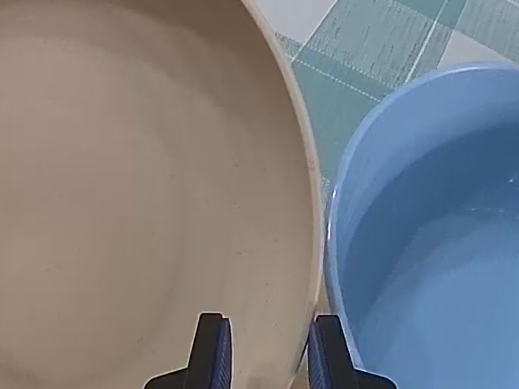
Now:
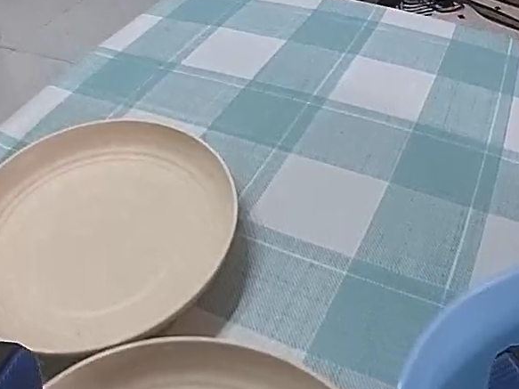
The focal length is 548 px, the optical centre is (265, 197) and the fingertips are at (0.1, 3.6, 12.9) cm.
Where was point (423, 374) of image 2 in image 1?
[370, 159]
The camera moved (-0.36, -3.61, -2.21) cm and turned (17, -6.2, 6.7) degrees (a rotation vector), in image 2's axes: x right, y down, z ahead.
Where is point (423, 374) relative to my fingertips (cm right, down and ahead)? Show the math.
Same point in image 1: (370, 159)
Lens distortion: too large to triangulate
Depth ≈ 19.9 cm
Right of the camera ≈ 6.1 cm
Down from the camera ≈ 6.9 cm
Offset = (right, down, depth) - fingertips = (6.1, 6.9, 19.9) - (0.1, 3.6, 12.9) = (6.0, 3.3, 7.0) cm
Would the fingertips close on that exact spot? no
